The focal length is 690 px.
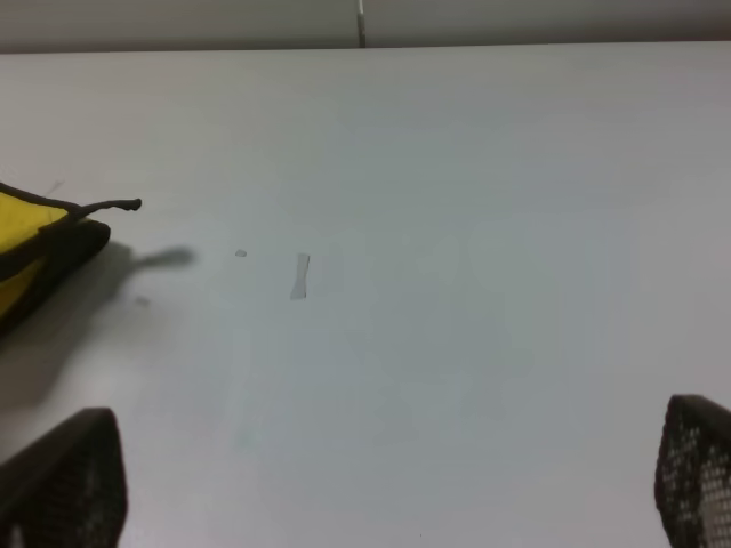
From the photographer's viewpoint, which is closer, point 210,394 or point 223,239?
point 210,394

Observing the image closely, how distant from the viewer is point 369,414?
15.23 inches

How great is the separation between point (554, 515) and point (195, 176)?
0.340m

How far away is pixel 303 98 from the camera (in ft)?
1.880

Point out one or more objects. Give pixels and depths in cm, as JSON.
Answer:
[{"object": "towel", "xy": [24, 234], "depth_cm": 39.0}]

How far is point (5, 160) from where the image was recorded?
21.37 inches

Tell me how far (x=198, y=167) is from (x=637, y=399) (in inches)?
13.54

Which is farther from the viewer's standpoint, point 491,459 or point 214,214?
point 214,214

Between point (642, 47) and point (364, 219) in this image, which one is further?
point (642, 47)

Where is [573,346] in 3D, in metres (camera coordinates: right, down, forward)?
(0.120, 0.042, 0.407)

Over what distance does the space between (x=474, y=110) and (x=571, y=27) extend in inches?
5.08

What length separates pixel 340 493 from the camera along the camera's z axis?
1.179 feet

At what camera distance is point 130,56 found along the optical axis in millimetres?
628

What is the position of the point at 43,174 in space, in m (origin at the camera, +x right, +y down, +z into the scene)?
(-0.245, -0.075, 0.530)

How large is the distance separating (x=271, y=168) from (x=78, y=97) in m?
0.197

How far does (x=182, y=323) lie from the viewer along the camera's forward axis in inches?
17.06

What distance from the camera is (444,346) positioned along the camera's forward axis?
0.412 m

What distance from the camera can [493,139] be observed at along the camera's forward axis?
0.528m
